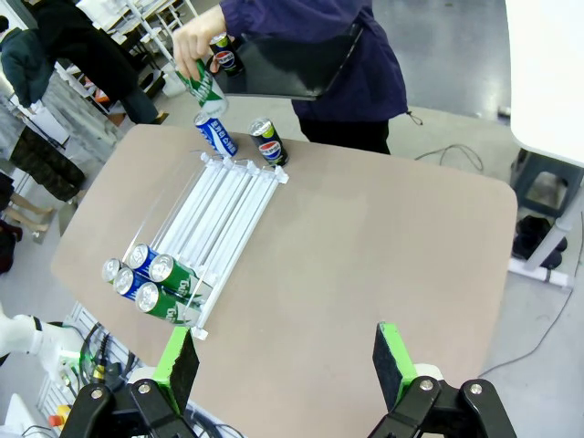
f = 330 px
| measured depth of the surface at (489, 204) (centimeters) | 54 |
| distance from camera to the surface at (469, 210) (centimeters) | 55 |
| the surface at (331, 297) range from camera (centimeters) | 56 |
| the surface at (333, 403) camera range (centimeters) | 48 |
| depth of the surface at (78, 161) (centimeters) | 286 |
